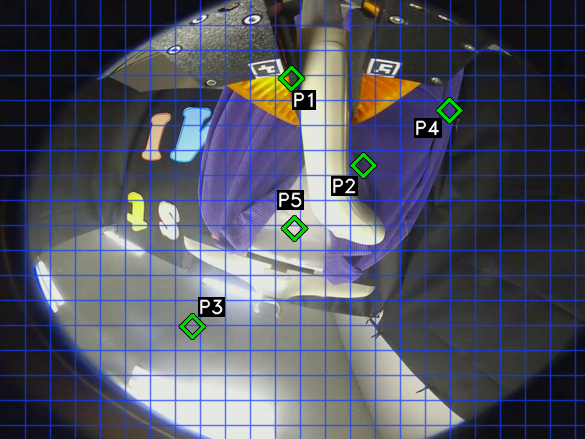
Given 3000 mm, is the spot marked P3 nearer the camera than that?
yes
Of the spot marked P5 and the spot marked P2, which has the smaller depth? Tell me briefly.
The spot marked P2 is closest.
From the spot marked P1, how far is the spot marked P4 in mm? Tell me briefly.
That's roughly 312 mm.
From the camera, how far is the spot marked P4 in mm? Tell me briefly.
The camera is 202 mm from the spot marked P4.
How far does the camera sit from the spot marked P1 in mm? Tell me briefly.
I'd estimate 74 mm.
